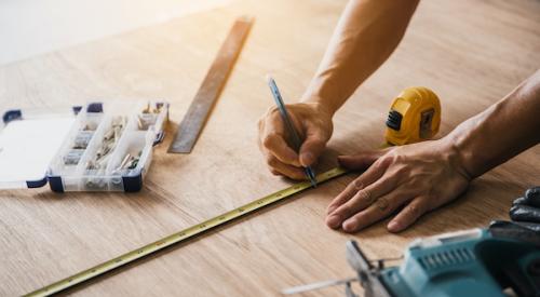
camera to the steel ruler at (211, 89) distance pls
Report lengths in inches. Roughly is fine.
~51 inches

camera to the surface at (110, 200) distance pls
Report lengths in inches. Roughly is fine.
~43 inches

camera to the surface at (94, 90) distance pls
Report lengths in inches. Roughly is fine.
~51 inches

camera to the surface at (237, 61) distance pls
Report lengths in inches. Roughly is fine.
~55 inches

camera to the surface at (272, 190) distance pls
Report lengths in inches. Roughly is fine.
~43 inches

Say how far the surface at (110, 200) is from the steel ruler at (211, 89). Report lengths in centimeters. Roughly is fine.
~29 centimeters

